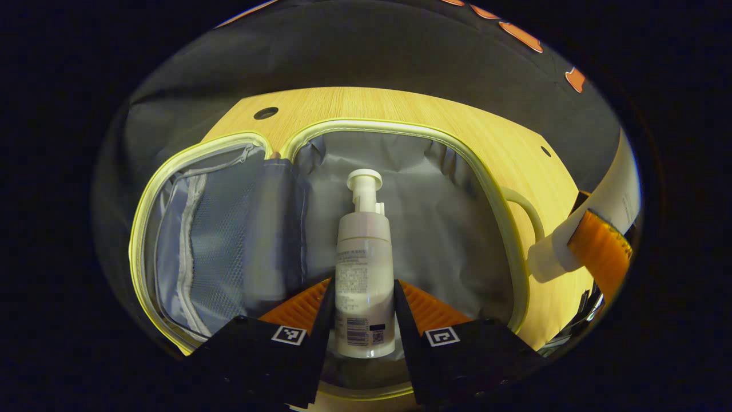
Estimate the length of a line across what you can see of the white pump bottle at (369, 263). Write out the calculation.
True span ≈ 4.3 cm
Edges: (336, 263), (392, 263)
Span in pixels = 392 - 336 = 56 px
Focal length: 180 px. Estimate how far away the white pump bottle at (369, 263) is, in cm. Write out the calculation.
Depth = focal length * true span / span in pixels = 180 * 4.3 / 56 = 13.8 cm
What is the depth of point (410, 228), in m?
0.195
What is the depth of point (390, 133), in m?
0.195
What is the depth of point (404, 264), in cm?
17.5
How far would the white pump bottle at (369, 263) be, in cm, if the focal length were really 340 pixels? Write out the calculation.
Depth = focal length * true span / span in pixels = 340 * 4.3 / 56 = 26.1 cm
